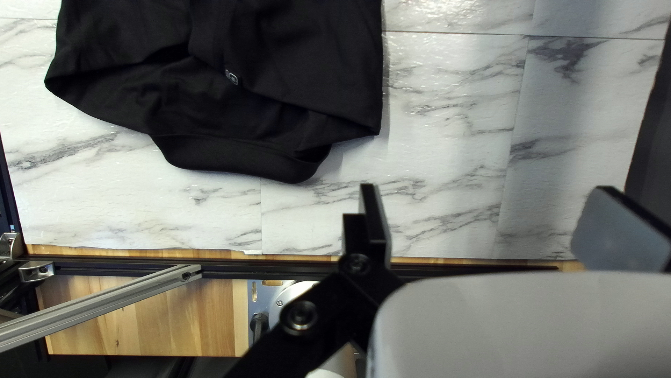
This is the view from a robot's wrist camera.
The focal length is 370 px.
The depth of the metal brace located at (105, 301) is 39.7cm.
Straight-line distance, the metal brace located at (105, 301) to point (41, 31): 30.3cm.
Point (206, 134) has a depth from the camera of 42.4cm.
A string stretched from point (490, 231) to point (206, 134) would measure 37.6cm.
